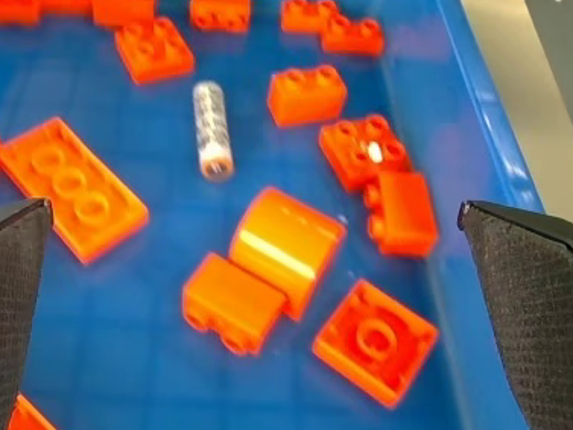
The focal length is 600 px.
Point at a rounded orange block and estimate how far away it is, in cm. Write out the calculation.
Pixel: (284, 240)
Opposite edges: (237, 228), (323, 274)
Span in the image = sqrt((323 - 237)**2 + (274 - 228)**2) = 98 px
Actual span ~ 3.3 cm
Depth = focal length * actual span / span in the image = 600 * 3.3 / 98 = 20.2 cm
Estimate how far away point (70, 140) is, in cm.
24.2
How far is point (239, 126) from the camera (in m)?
0.27
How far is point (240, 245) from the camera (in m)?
0.21
